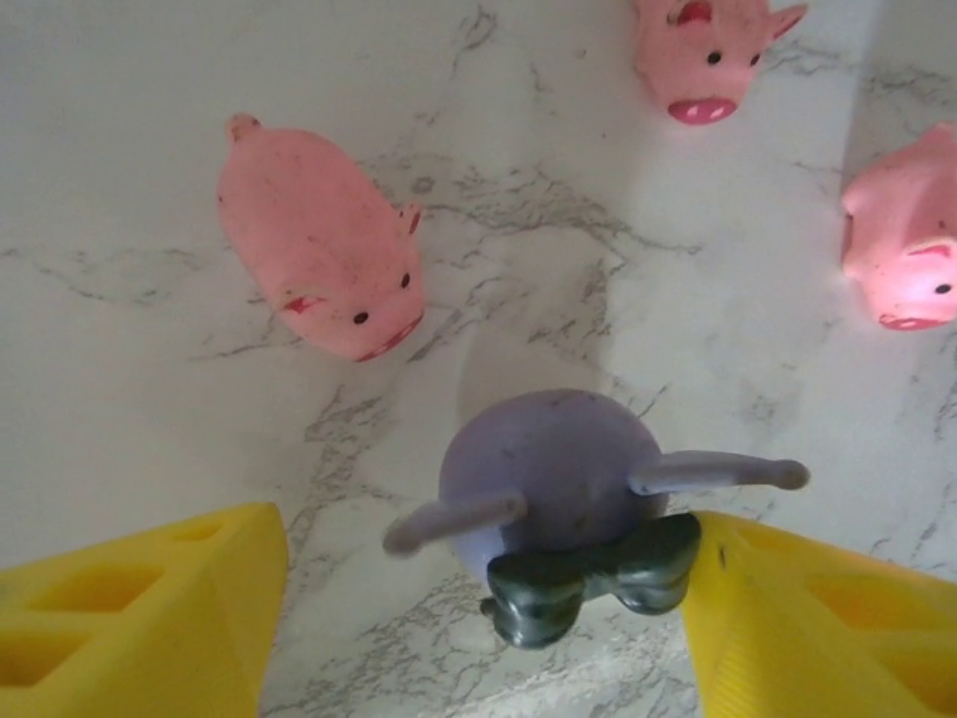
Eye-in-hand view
fingertips to the dark bow near (536,594) (cm): 2
